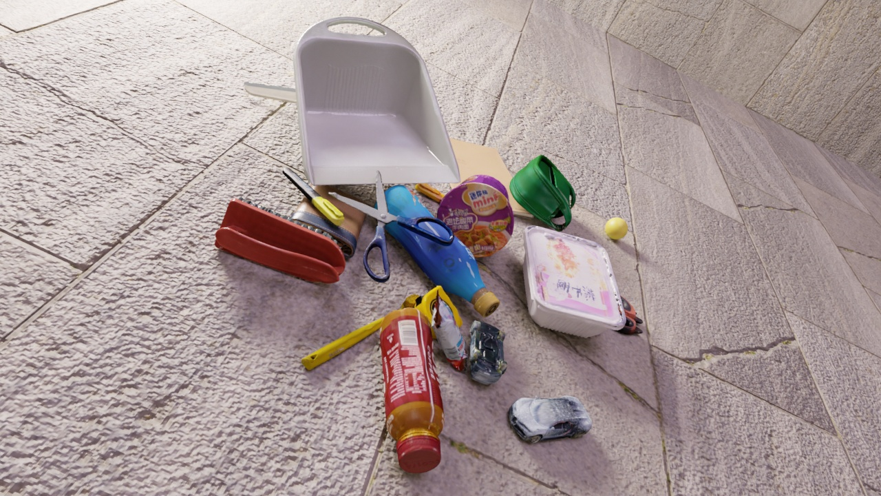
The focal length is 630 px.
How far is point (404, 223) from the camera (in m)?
0.791
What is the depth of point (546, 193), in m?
1.065
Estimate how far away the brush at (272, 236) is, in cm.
71.5
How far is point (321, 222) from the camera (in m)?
0.806
